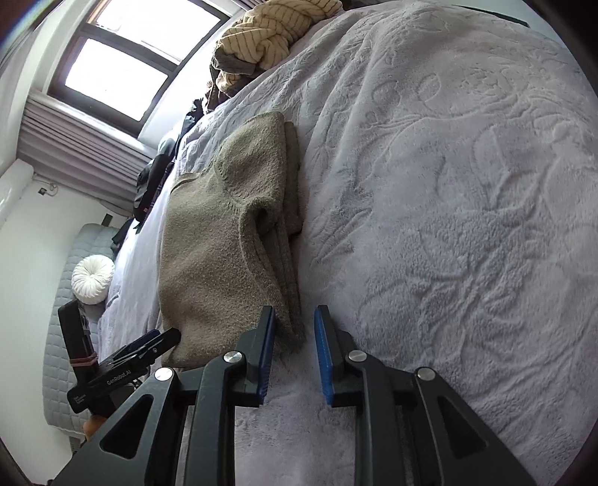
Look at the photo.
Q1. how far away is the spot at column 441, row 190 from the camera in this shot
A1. Around 7.7 cm.

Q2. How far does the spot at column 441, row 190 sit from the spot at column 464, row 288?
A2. Around 4.2 cm.

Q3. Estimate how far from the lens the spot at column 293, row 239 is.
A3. Around 15.7 cm.

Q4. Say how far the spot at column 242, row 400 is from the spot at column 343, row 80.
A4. Around 22.5 cm.

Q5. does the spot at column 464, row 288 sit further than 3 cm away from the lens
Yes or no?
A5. Yes.

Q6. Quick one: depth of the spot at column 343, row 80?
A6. Around 15.4 cm.

